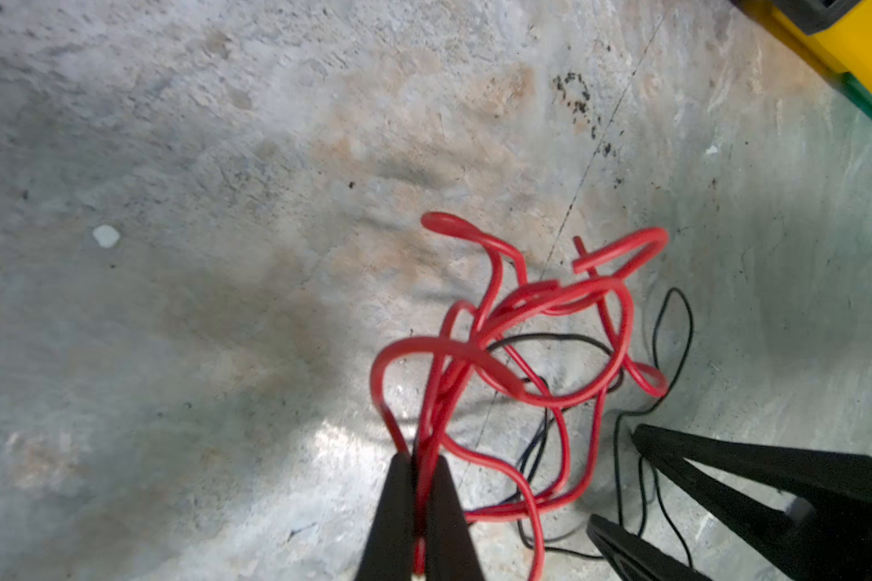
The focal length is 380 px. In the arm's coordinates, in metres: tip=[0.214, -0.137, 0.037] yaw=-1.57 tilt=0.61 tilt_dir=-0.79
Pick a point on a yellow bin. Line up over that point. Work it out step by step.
Yellow bin: pixel (858, 45)
Where the gripper would land: (363, 416)
Gap right in the picture: about 0.267 m
Gap up in the picture: about 0.148 m
Picture right, in the arm's axes = (cos(yaw), sin(yaw)) = (cos(-1.57), sin(-1.57)) = (0.001, -1.000)
Picture up, in the arm's axes = (-sin(yaw), cos(yaw)) = (1.000, 0.001)
Move = gap right * picture right + gap up * picture up = 0.267 * (0.001, -1.000) + 0.148 * (1.000, 0.001) = (0.148, -0.267) m
New position = tip + move = (0.214, -0.137) + (0.148, -0.267) = (0.362, -0.404) m
Distance to move = sqrt(0.148^2 + (-0.267)^2) = 0.305 m
Lined up before moving (within 0.02 m)? 0.305 >= 0.02, so no
